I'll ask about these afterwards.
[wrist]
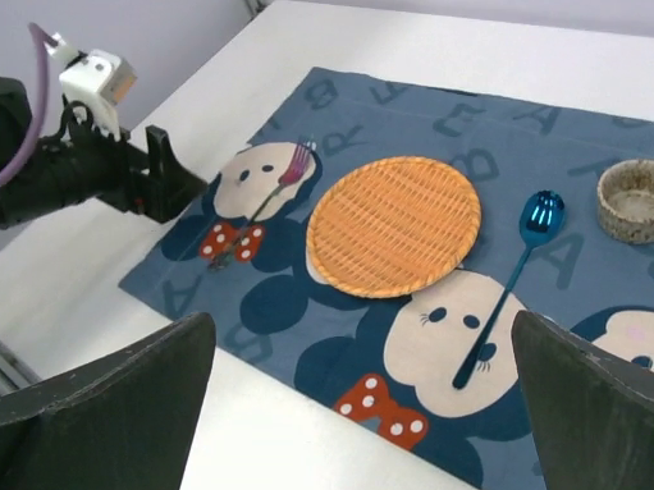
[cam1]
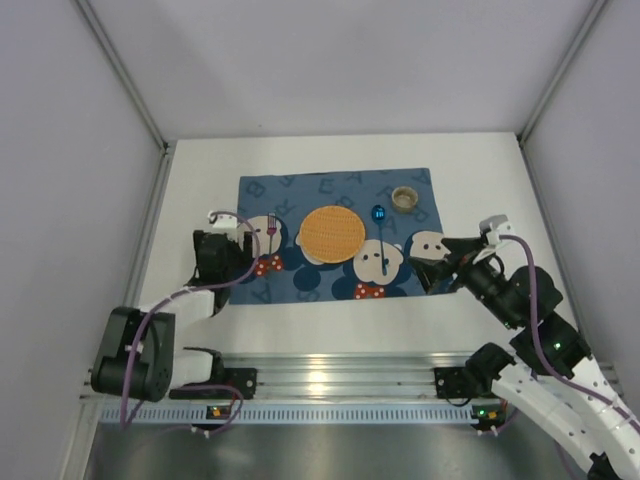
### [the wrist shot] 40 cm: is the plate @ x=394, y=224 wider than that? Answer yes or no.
no

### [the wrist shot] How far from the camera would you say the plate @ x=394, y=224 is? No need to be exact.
The camera is 52 cm from the plate @ x=394, y=224.

